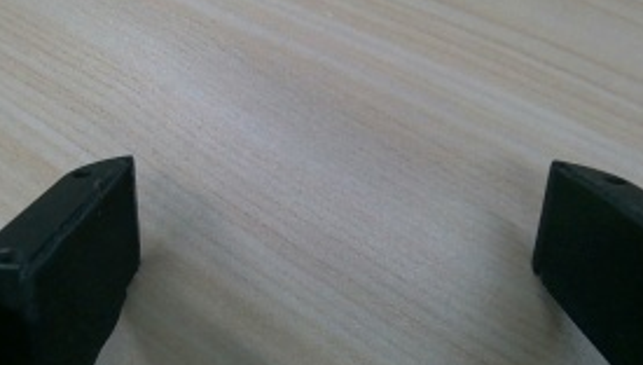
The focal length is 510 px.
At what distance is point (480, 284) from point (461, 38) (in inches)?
2.52

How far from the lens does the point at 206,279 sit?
4.04 inches

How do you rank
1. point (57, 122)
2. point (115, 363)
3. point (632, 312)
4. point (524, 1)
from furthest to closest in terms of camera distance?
point (524, 1) → point (57, 122) → point (115, 363) → point (632, 312)

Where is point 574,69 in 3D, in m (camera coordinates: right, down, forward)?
(0.063, -0.029, 0.130)

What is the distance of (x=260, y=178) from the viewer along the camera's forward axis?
0.113 m

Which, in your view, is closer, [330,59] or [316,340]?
[316,340]

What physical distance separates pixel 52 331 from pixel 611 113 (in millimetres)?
125

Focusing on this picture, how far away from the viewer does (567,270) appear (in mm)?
85

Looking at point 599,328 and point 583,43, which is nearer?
point 599,328

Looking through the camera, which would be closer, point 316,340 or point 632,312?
point 632,312

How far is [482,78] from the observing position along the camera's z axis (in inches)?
5.01

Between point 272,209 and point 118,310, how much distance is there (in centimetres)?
3.7

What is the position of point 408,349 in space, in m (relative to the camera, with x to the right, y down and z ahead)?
(0.016, 0.031, 0.099)

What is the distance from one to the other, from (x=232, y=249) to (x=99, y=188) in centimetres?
3.7

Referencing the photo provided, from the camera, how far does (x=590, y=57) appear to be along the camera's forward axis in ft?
0.433

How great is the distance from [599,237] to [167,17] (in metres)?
0.110

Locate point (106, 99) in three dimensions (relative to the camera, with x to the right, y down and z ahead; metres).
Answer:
(-0.052, -0.020, 0.119)

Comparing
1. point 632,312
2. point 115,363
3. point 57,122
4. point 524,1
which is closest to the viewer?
point 632,312

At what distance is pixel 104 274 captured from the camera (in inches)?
2.95

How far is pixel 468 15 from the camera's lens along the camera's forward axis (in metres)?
0.136

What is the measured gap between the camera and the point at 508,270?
0.107 meters

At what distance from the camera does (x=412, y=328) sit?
10.1 cm
